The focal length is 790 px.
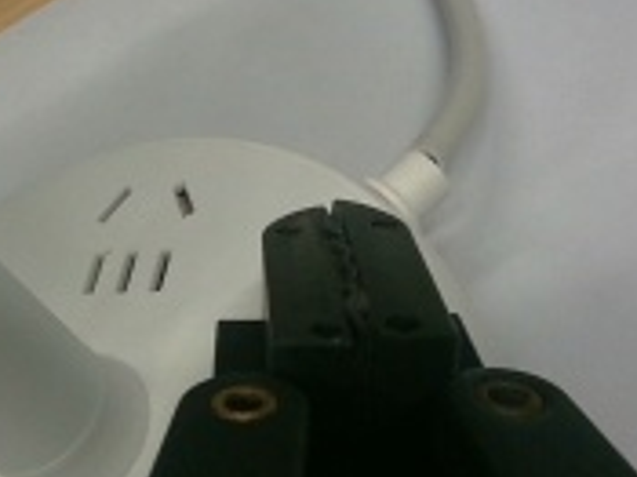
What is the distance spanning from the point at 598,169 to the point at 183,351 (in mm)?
84

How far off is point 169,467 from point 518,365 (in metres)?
0.084

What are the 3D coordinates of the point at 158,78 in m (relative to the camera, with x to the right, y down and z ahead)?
(-0.042, -0.042, 0.204)

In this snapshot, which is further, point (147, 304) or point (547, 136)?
point (547, 136)

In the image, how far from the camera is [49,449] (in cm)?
10.0

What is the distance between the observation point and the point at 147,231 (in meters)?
0.133

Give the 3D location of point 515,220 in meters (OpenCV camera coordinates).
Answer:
(0.036, -0.003, 0.150)

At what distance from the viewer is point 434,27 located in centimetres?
18.4

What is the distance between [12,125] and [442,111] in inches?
4.72

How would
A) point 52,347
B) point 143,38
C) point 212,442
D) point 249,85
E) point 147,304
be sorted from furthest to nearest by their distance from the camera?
point 143,38
point 249,85
point 147,304
point 52,347
point 212,442

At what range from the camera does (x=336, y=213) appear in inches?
4.09

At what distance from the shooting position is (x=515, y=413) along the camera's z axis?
0.071 meters

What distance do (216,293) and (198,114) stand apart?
0.081m

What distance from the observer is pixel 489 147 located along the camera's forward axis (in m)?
0.161

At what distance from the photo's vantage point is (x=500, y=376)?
76 mm

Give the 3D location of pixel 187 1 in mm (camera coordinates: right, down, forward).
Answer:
(-37, -66, 220)

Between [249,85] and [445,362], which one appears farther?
[249,85]

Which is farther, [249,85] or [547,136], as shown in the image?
[249,85]

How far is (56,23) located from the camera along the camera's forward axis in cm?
23.4

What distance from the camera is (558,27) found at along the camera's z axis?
17.3 centimetres

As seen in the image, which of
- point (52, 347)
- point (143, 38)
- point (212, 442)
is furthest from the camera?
point (143, 38)

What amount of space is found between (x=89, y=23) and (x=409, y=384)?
18.7 cm

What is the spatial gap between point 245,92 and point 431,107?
0.047m
